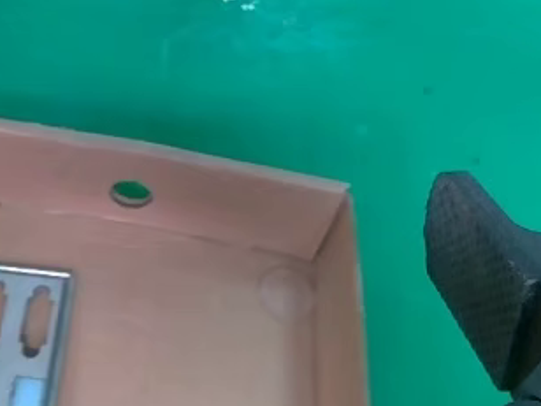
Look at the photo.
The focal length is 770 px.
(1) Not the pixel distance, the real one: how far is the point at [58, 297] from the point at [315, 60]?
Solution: 20 cm
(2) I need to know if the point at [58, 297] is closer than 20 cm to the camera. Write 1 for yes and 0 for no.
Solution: 0
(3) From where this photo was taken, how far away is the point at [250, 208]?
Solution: 33 cm
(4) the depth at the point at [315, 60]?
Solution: 42 cm
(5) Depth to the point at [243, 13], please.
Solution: 43 cm
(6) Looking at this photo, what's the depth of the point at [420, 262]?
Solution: 36 cm
